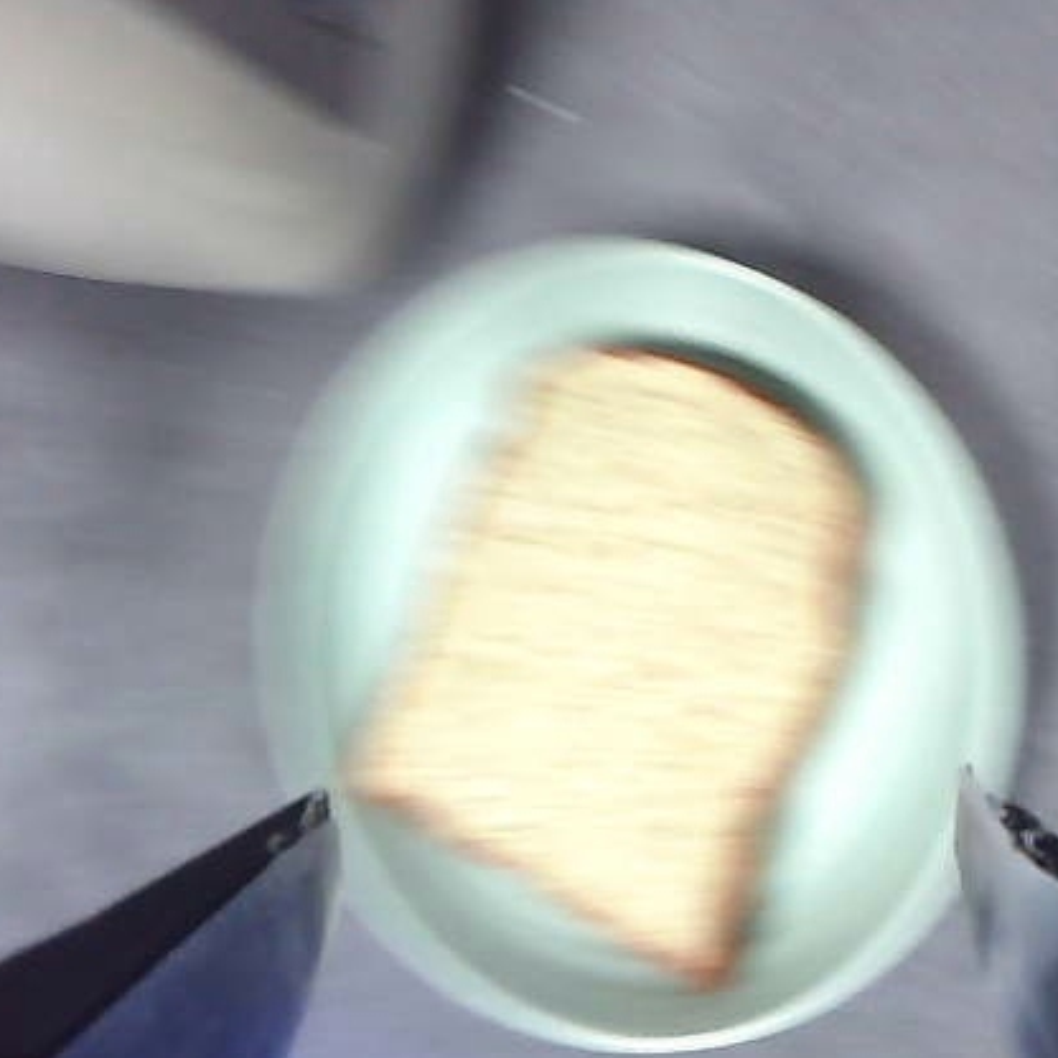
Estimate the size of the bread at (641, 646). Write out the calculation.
Real span ~ 13.5 cm
Opposite edges: (531, 876), (761, 397)
Apparent span = sqrt((761 - 531)**2 + (876 - 397)**2) = 531 px
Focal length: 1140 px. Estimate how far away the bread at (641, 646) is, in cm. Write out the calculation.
Distance = focal length * real span / apparent span = 1140 * 13.5 / 531 = 29.0 cm
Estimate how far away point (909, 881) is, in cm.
26.6
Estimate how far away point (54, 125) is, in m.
0.233
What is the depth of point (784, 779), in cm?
27.9
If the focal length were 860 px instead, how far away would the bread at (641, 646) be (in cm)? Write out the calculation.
Distance = focal length * real span / apparent span = 860 * 13.5 / 531 = 21.9 cm
